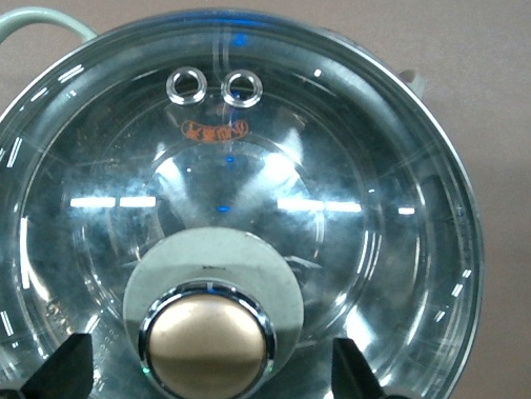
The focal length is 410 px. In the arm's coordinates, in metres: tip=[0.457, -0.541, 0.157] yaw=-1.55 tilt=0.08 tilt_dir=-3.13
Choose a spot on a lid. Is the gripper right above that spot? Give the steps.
Lid: at (229, 171)
Spot straight below the gripper: (213, 358)
Error right in the image ≈ 0.007 m
Error up in the image ≈ 0.071 m
Image right, in the arm's axes = (cos(yaw), sin(yaw)) = (cos(-1.55), sin(-1.55)) = (0.021, -1.000)
Image up, in the arm's axes = (-sin(yaw), cos(yaw)) = (1.000, 0.021)
Move = error right × image right + error up × image up = 0.007 × (0.021, -1.000) + 0.071 × (1.000, 0.021) = (0.071, -0.006) m
Target = tip + move = (0.457, -0.541) + (0.071, -0.006) = (0.528, -0.547) m
Length of the move = √(0.071² + (-0.006)²) = 0.071 m
Lined up (within 0.02 m)? 0.071 ≥ 0.02, so no
